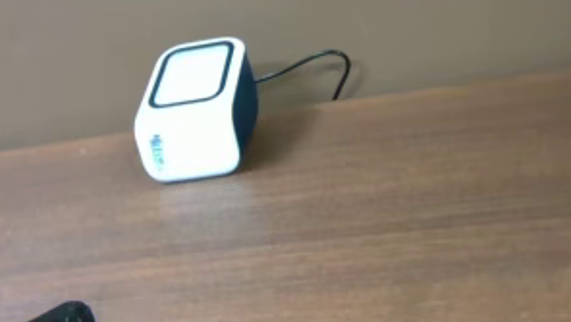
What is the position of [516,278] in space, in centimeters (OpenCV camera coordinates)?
(13.4, 6.9, 35.4)

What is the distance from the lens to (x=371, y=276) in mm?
395

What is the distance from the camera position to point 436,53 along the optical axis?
0.608 metres

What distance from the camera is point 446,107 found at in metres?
0.565

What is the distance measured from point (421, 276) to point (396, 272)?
17mm

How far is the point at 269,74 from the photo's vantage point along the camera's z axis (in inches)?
26.13

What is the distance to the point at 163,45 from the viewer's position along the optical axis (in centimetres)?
67.5

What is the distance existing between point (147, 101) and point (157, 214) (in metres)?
0.106

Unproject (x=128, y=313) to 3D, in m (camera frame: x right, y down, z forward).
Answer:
(-0.097, 0.097, 0.436)

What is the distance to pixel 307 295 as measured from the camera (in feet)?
1.310

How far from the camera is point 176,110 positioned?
0.557 metres

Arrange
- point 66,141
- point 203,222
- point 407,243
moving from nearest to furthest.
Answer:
1. point 407,243
2. point 203,222
3. point 66,141

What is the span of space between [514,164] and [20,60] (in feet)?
1.765

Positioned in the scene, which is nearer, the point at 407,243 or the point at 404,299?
the point at 404,299

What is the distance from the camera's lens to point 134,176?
61.5 centimetres

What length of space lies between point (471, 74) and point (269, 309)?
13.33 inches

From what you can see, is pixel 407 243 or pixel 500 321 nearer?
pixel 500 321
